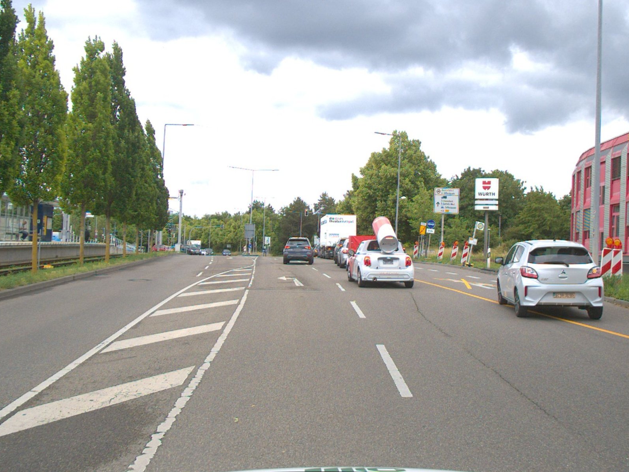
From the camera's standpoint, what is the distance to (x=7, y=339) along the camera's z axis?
28.8 feet

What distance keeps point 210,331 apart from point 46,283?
29.8 feet

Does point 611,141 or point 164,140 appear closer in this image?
point 611,141

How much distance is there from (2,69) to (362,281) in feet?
36.7

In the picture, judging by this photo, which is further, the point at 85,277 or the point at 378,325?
the point at 85,277

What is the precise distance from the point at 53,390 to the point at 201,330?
12.8ft

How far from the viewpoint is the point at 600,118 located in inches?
760

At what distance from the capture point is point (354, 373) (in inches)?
276

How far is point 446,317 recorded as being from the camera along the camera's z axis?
39.8ft

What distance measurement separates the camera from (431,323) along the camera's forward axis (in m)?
11.3

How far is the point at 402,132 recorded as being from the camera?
65.7 m

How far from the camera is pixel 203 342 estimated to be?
883 centimetres

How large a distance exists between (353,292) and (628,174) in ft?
91.2

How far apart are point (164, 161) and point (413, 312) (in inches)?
1753

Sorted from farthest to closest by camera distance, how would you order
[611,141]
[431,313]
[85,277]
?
[611,141]
[85,277]
[431,313]

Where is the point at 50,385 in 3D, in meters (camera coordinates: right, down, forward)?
(-2.61, 1.41, 6.31)

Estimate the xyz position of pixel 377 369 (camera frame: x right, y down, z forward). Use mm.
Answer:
(720, 1451, 7246)

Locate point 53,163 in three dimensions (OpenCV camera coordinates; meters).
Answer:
(-8.69, -2.32, 21.20)

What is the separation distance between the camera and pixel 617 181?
129 ft

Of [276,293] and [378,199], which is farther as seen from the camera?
[378,199]

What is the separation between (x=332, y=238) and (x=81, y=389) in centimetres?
4818

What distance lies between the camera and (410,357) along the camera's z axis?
8041 millimetres

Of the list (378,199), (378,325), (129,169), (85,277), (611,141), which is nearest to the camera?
(378,325)
